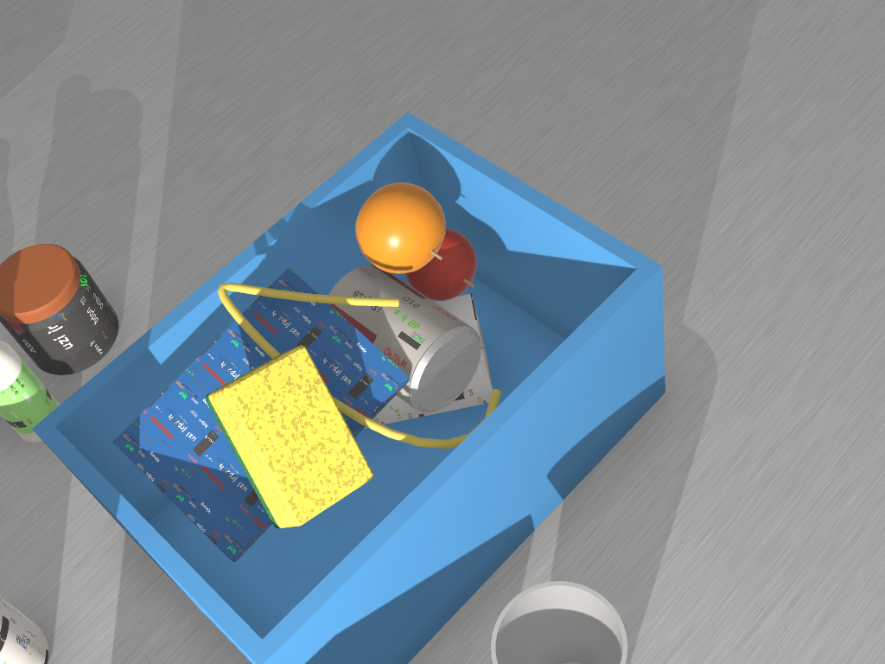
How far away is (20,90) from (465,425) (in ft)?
2.296

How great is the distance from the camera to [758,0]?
3.922 feet

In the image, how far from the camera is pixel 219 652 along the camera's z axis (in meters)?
0.891

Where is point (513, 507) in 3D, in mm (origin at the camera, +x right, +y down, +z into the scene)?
(52, 128, 850)

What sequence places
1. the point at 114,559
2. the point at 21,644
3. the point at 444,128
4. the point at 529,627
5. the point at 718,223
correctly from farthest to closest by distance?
1. the point at 444,128
2. the point at 718,223
3. the point at 114,559
4. the point at 21,644
5. the point at 529,627

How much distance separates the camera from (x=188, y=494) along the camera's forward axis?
2.661ft

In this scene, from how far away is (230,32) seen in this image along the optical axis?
1.309m

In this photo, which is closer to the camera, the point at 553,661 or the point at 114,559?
the point at 553,661

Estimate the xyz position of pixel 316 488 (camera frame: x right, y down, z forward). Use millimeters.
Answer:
(-83, 103, 767)

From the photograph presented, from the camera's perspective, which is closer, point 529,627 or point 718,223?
point 529,627

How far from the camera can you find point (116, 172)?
3.974 ft

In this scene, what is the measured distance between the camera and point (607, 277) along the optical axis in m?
0.861

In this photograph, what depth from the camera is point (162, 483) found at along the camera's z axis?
0.814 meters

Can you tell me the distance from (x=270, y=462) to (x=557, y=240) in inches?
11.00

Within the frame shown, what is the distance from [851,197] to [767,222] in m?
0.078

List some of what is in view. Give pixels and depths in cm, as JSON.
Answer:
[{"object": "jar", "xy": [55, 309], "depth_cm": 100.0}]

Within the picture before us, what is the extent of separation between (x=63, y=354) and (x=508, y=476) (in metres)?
0.450

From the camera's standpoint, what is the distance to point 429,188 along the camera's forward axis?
987 millimetres
